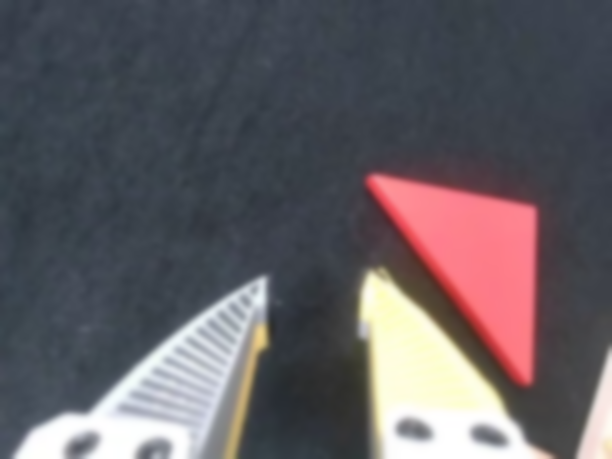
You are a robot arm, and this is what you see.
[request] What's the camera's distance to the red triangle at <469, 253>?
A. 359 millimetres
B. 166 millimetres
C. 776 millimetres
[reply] B
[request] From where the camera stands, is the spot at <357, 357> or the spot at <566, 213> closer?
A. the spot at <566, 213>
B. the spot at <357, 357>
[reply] B
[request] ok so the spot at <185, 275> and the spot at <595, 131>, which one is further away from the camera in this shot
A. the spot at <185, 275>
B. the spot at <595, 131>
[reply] B
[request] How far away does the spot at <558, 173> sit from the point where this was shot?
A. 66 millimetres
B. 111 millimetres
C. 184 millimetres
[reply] C
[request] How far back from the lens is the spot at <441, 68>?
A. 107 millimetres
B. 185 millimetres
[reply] B
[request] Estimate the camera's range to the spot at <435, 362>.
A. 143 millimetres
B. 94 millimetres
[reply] B
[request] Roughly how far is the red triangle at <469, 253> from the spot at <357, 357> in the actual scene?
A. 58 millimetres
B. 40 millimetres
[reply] A
